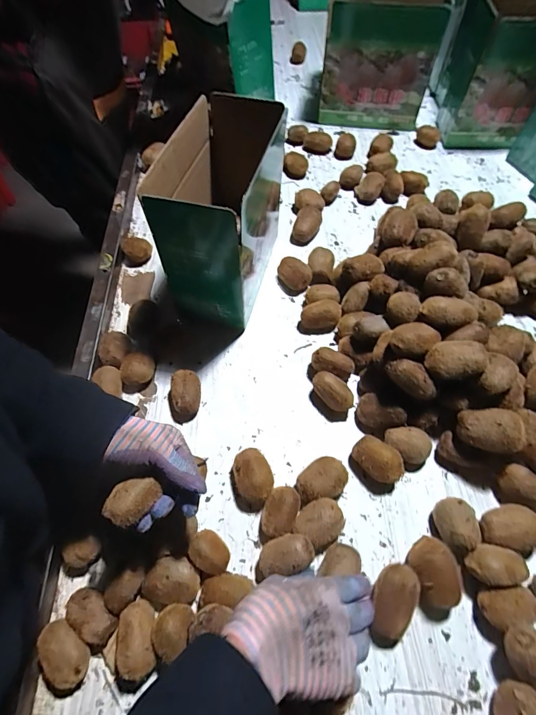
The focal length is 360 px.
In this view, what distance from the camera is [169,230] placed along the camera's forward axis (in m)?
0.459

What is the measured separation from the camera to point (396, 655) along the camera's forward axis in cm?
39.4

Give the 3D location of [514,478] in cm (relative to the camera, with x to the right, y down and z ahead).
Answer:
(30.5, 15.0, 44.6)

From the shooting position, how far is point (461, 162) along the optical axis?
838 mm

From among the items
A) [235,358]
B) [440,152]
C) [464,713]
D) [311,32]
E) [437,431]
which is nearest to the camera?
[464,713]

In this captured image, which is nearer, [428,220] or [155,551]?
[155,551]

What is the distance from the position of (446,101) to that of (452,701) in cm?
122.0

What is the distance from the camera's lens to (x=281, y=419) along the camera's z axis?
53.3 centimetres

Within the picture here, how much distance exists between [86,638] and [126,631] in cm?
4.4

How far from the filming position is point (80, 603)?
15.47 inches

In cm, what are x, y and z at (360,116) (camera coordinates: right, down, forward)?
(23.3, -60.7, 91.0)

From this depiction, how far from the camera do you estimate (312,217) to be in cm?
70.4

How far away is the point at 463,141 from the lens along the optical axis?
0.844 meters

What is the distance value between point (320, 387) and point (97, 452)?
30.2 centimetres

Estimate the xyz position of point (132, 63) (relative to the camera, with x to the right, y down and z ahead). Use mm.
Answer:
(-622, -1345, 1651)

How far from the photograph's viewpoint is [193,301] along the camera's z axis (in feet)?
1.887

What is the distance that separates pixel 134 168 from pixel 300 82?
2.087 feet

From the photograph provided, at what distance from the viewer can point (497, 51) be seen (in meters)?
0.706

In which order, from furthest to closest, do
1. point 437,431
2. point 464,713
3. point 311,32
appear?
point 311,32
point 437,431
point 464,713

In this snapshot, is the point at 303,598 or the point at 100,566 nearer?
the point at 303,598

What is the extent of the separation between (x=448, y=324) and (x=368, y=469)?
0.701 feet

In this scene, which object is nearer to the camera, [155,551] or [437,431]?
[155,551]

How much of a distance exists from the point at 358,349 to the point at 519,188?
60.3 cm
